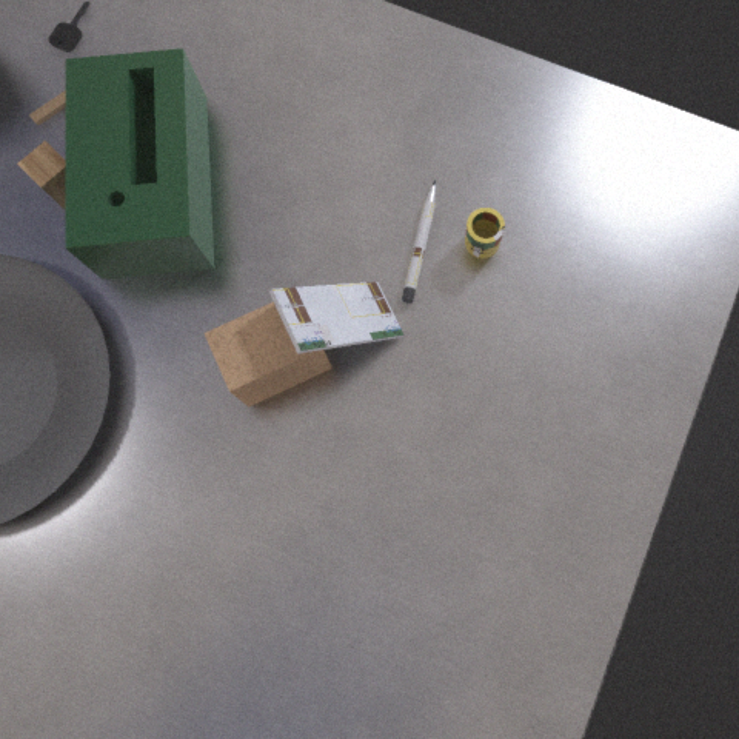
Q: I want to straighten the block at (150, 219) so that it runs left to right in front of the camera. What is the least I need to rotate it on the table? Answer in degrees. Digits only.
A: 85
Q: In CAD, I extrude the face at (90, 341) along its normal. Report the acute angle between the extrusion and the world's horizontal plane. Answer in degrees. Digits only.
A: 72
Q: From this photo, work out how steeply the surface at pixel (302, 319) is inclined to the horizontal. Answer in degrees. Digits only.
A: 46
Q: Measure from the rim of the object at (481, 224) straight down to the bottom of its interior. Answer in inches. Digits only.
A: 1.3
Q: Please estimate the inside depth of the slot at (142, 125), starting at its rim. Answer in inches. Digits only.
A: 1.4
